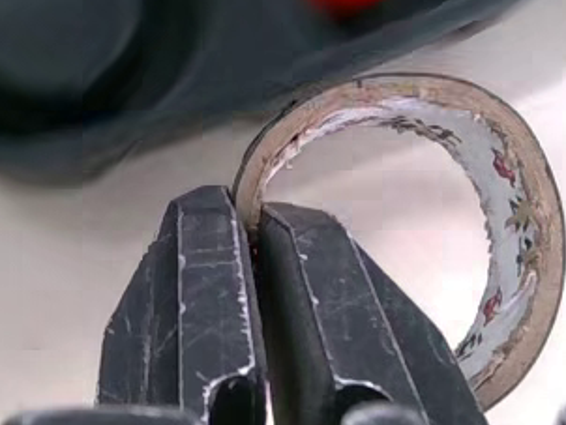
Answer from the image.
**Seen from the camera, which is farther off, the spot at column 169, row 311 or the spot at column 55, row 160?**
The spot at column 55, row 160

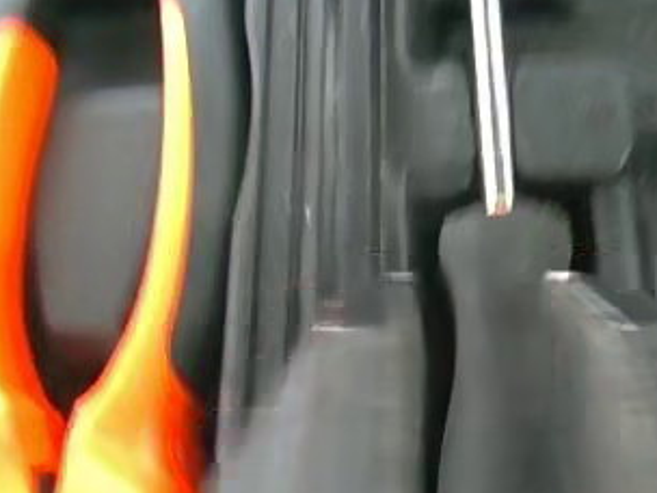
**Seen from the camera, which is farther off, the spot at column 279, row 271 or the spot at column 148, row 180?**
The spot at column 148, row 180

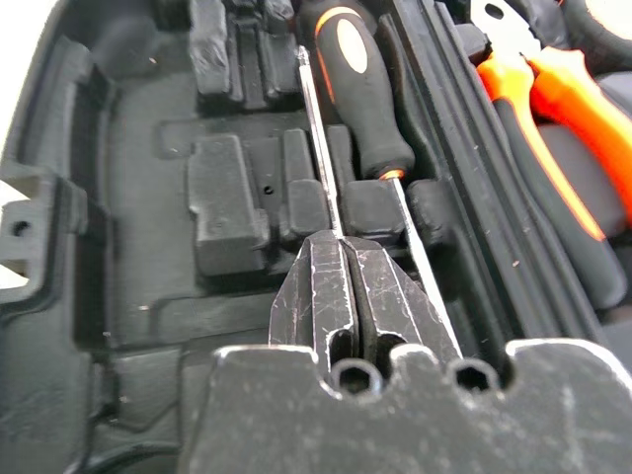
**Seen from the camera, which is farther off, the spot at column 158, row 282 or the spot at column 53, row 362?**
The spot at column 158, row 282

